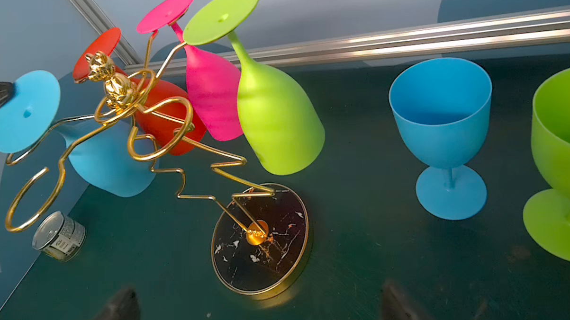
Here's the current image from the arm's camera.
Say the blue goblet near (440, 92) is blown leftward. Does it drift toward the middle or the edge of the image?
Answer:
the middle
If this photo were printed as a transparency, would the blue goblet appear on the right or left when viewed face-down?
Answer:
left
